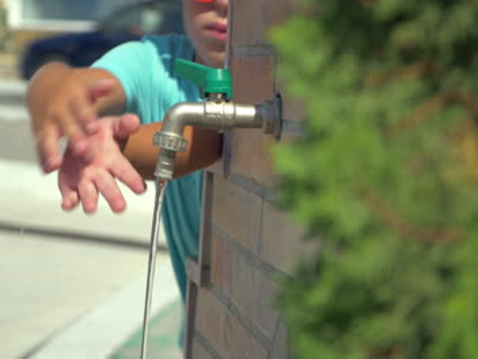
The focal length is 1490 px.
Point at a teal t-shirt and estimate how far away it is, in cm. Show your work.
Location: (150, 108)
Endpoints: (144, 37), (182, 298)
Apparent size = sqrt((182 - 144)^2 + (298 - 37)^2) = 264 px
Physical size ≈ 31.8 cm
Distance from the camera = focal length * physical size / apparent size = 1490 * 31.8 / 264 = 179.5 cm
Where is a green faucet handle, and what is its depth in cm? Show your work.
Location: (205, 76)
Endpoints: (174, 64), (231, 87)
Apparent size = sqrt((231 - 174)^2 + (87 - 64)^2) = 61 px
Physical size ≈ 5.7 cm
Distance from the camera = focal length * physical size / apparent size = 1490 * 5.7 / 61 = 139.2 cm
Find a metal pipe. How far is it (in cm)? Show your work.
Location: (209, 121)
Endpoints: (154, 143), (279, 104)
Apparent size = sqrt((279 - 154)^2 + (143 - 104)^2) = 131 px
Physical size ≈ 11.7 cm
Distance from the camera = focal length * physical size / apparent size = 1490 * 11.7 / 131 = 133.1 cm
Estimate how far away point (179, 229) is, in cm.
190.2
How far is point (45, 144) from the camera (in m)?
1.377
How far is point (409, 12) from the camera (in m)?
0.870
